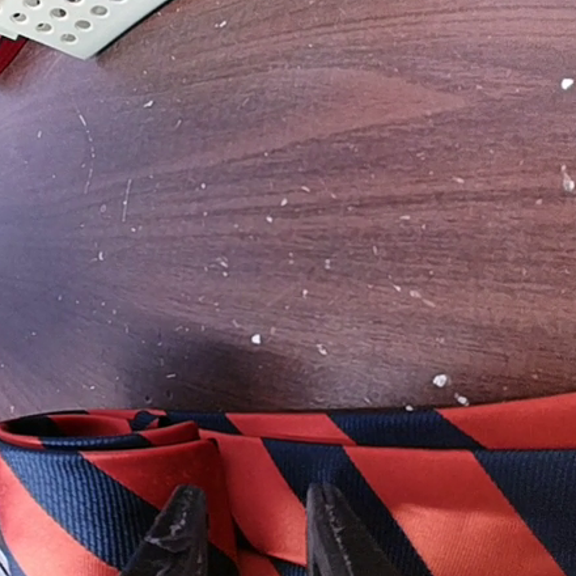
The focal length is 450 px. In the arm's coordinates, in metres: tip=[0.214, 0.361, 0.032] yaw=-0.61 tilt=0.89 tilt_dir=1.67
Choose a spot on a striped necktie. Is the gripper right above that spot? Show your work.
Striped necktie: at (532, 490)
Where the gripper would land: (288, 491)
Offset right in the picture: about 0.059 m
Offset up in the picture: about 0.003 m
Picture right, in the arm's axes = (cos(yaw), sin(yaw)) = (cos(-0.61), sin(-0.61)) = (0.820, -0.573)
Picture up, in the arm's axes = (-sin(yaw), cos(yaw)) = (0.573, 0.820)
Move = offset right * picture right + offset up * picture up = 0.059 * (0.820, -0.573) + 0.003 * (0.573, 0.820) = (0.050, -0.031) m
Goal = tip + move = (0.214, 0.361) + (0.050, -0.031) = (0.264, 0.330) m
Length of the move = sqrt(0.050^2 + (-0.031)^2) = 0.059 m
Lined up (within 0.02 m)? 0.059 >= 0.02, so no
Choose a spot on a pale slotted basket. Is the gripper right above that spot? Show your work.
Pale slotted basket: at (72, 3)
Where the gripper would land: (288, 491)
Offset right in the picture: about -0.091 m
Offset up in the picture: about 0.197 m
Picture right, in the arm's axes = (cos(yaw), sin(yaw)) = (cos(-0.61), sin(-0.61)) = (0.820, -0.573)
Picture up, in the arm's axes = (-sin(yaw), cos(yaw)) = (0.573, 0.820)
Move = offset right * picture right + offset up * picture up = -0.091 * (0.820, -0.573) + 0.197 * (0.573, 0.820) = (0.038, 0.214) m
Goal = tip + move = (0.214, 0.361) + (0.038, 0.214) = (0.252, 0.575) m
Length of the move = sqrt(0.038^2 + 0.214^2) = 0.217 m
Lined up (within 0.02 m)? 0.217 >= 0.02, so no
